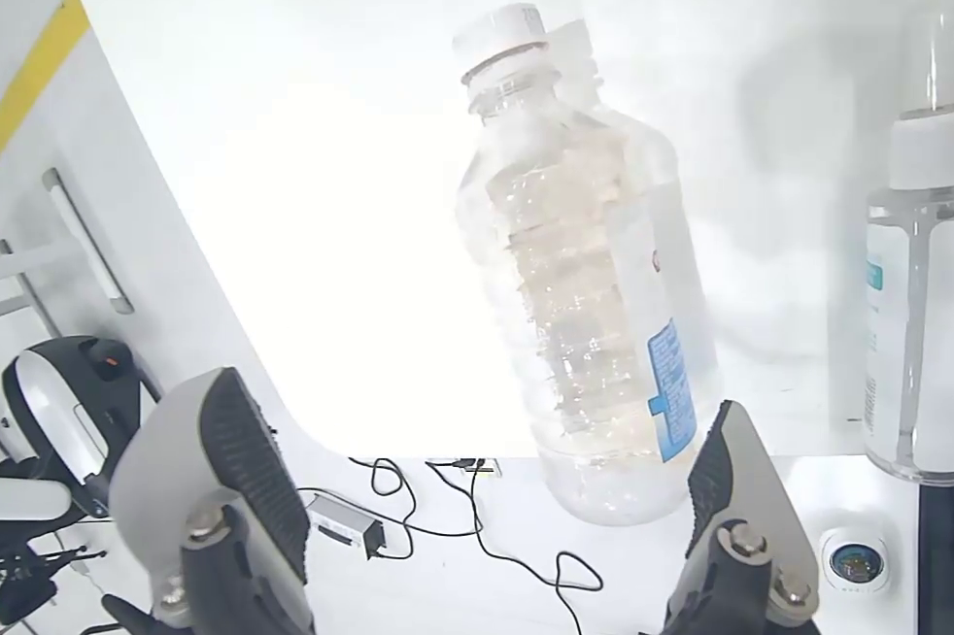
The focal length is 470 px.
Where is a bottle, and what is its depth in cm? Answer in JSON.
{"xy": [555, 195], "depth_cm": 17.3}
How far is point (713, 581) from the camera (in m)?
0.078
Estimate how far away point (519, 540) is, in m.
1.212
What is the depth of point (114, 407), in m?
1.501
